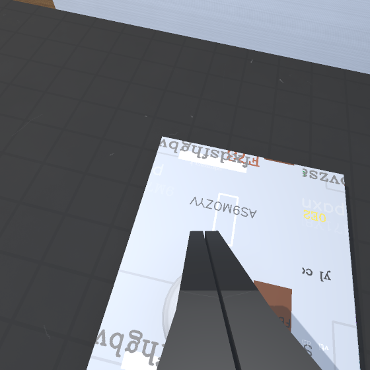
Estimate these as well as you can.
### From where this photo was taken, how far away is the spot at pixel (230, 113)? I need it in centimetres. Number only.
27.3

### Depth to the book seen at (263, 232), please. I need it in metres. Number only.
0.199

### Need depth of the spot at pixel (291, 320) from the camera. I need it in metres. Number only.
0.172

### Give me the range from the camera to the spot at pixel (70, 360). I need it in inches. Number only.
6.6

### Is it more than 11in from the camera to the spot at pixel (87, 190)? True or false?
false

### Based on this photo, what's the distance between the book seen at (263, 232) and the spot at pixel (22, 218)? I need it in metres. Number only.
0.196

